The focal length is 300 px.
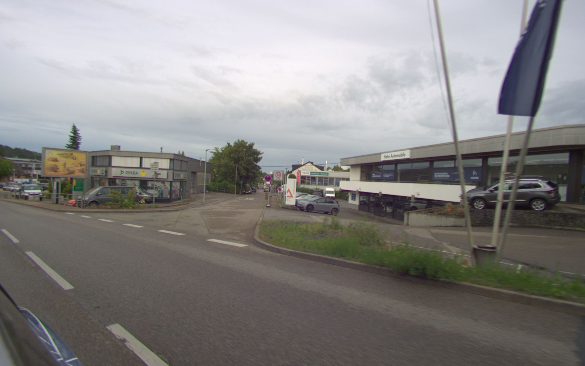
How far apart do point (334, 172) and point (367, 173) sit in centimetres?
3406

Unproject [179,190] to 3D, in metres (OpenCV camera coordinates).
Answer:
(-15.44, 1.20, 43.30)

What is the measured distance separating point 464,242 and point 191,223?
11.4 metres

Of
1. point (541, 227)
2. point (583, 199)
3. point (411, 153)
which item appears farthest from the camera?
point (411, 153)

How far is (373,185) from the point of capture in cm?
3585

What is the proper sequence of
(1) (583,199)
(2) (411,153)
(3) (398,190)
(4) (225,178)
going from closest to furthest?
(1) (583,199) → (2) (411,153) → (3) (398,190) → (4) (225,178)

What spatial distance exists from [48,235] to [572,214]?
70.9 feet

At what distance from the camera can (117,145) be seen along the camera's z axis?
4531cm

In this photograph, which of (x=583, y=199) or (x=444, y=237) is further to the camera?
(x=583, y=199)

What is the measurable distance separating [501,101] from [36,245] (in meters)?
10.7

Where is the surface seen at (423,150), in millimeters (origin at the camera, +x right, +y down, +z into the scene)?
(12066, -2678, 27032)

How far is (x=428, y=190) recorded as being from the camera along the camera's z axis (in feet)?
86.3

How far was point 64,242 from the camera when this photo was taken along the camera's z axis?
26.4 ft

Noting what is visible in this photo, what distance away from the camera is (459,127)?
6.62 m

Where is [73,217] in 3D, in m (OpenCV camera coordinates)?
(-10.79, 1.72, 15.32)

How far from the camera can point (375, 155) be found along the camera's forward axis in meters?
35.6

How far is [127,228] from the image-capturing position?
1090 cm

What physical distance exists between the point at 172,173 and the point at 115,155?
7528mm

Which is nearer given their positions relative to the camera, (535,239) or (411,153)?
(535,239)

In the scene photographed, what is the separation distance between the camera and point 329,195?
62856 millimetres

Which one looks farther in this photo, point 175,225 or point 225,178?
point 225,178

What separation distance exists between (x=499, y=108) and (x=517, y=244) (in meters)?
8.96

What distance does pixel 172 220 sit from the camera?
45.2ft
